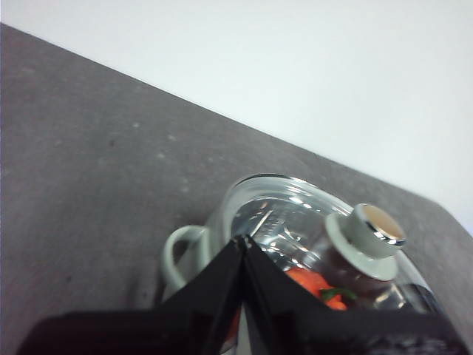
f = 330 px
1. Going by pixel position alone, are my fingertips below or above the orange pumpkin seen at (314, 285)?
The fingertips appear above the orange pumpkin seen at (314, 285) in the image.
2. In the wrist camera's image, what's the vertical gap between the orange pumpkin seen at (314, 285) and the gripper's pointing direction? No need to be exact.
Approximately 15 centimeters down.
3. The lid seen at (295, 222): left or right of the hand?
Easy: right.
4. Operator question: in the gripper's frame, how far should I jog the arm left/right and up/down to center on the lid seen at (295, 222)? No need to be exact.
The gripper should go 6 centimeters right and 11 centimeters down.
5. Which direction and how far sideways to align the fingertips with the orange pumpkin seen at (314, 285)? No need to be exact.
Just about 7 centimeters right.
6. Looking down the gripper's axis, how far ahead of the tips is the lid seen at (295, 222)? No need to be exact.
I'd say 22 centimeters.
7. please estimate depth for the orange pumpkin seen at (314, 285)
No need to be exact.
Somewhere near 34 centimeters.
